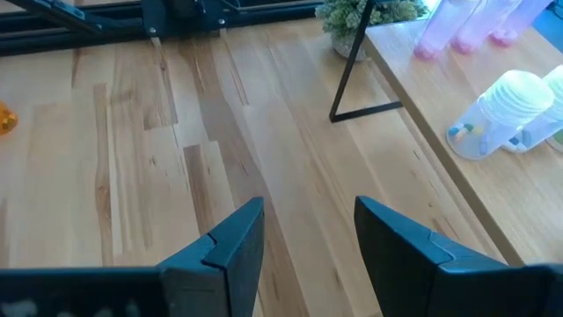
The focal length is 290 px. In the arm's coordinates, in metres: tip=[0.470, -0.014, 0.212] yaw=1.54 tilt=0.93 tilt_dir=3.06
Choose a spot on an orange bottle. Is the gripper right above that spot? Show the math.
Orange bottle: at (9, 117)
Where the gripper would land: (282, 291)
Error right in the image ≈ -0.340 m
Error up in the image ≈ 0.185 m
Image right, in the arm's axes = (cos(yaw), sin(yaw)) = (cos(1.54), sin(1.54)) = (0.031, 1.000)
Image up, in the arm's axes = (-sin(yaw), cos(yaw)) = (-1.000, 0.031)
Move = error right × image right + error up × image up = -0.340 × (0.031, 1.000) + 0.185 × (-1.000, 0.031) = (-0.196, -0.334) m
Goal = tip + move = (0.470, -0.014) + (-0.196, -0.334) = (0.274, -0.348) m
Length of the move = √((-0.196)² + (-0.334)²) = 0.387 m
Lined up (within 0.02 m)? 0.387 ≥ 0.02, so no
